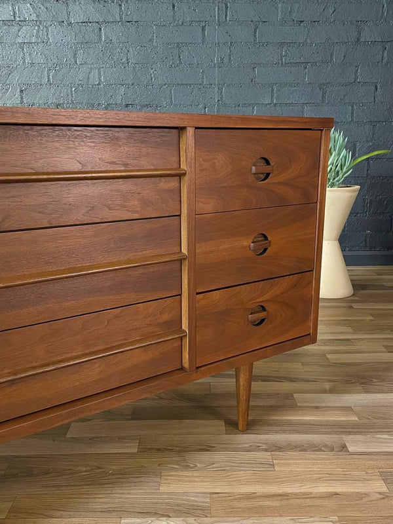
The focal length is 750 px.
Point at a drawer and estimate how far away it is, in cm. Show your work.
Location: (257, 152)
Edges: (196, 173), (318, 163)
Span in the image = √((318 - 196)² + (173 - 163)²) = 122 px
Physical span ≈ 32.0 cm
Distance from the camera = focal length · physical span / span in the image = 750 · 32.0 / 122 = 196.7 cm
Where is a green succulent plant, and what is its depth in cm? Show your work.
Location: (342, 159)
Edges: (328, 187), (347, 139)
Span in the image = √((347 - 328)² + (187 - 139)²) = 52 px
Physical span ≈ 20.6 cm
Distance from the camera = focal length · physical span / span in the image = 750 · 20.6 / 52 = 297.1 cm
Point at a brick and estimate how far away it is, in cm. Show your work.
Location: (350, 93)
Edges: (326, 95), (374, 92)
Span in the image = √((374 - 326)² + (95 - 92)²) = 48 px
Physical span ≈ 21.3 cm
Distance from the camera = focal length · physical span / span in the image = 750 · 21.3 / 48 = 332.8 cm
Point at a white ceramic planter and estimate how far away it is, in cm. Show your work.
Location: (331, 244)
Edges: (333, 298), (339, 188)
Span in the image = √((339 - 333)² + (298 - 188)²) = 110 px
Physical span ≈ 44.3 cm
Distance from the camera = focal length · physical span / span in the image = 750 · 44.3 / 110 = 302.0 cm
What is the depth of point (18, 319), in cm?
177.0
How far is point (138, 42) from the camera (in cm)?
319.1
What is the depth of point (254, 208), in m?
1.988
